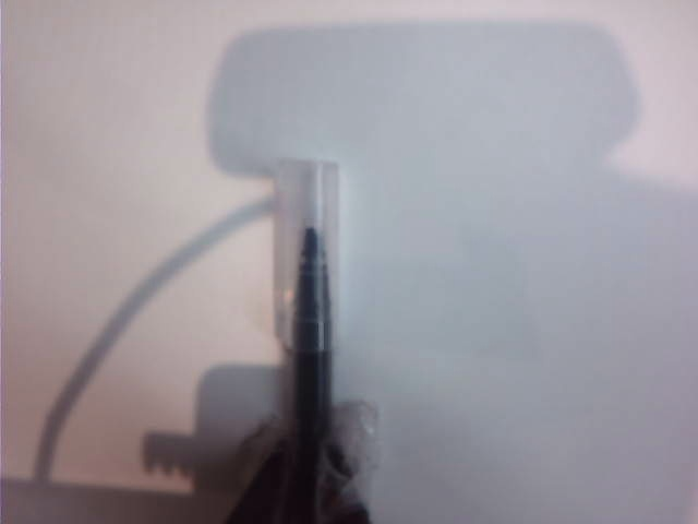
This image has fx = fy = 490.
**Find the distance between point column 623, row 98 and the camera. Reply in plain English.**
Point column 623, row 98 lies at roughly 4.0 inches from the camera.

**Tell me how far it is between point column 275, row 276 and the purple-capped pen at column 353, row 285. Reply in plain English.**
I don't see any purple-capped pen in this image.

